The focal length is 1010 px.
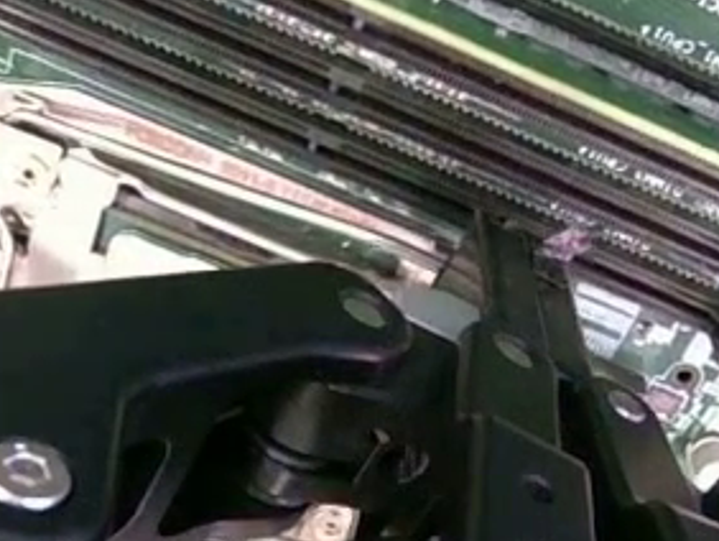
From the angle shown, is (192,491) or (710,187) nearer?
(192,491)

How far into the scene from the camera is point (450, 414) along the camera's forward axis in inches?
4.07

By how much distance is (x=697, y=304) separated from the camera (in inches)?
6.23

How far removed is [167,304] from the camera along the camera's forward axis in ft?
0.326

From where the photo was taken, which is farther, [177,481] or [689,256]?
[689,256]

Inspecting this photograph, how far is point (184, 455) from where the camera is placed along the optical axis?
0.322 feet

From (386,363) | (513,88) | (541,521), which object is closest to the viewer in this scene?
(541,521)

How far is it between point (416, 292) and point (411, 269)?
0.109 feet

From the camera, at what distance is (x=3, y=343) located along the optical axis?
85mm

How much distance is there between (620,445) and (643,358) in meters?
0.062

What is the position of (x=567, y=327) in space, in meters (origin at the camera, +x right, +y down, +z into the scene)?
(0.028, 0.008, 0.136)

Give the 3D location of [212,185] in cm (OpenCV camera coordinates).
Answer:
(-2.3, -1.4, 16.6)

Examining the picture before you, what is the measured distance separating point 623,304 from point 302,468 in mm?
79

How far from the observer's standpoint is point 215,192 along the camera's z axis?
6.56 inches

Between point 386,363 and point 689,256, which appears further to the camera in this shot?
point 689,256

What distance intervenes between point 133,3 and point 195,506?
83 millimetres

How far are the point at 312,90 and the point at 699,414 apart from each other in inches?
3.42

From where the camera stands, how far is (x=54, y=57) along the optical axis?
16.3cm

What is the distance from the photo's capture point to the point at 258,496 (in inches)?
4.17

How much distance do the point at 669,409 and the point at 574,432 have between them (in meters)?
0.064

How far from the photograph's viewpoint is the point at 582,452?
113mm

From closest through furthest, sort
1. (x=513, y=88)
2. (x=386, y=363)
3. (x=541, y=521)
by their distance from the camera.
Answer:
(x=541, y=521), (x=386, y=363), (x=513, y=88)

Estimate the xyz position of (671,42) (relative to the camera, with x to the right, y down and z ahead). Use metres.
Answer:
(0.046, -0.033, 0.146)
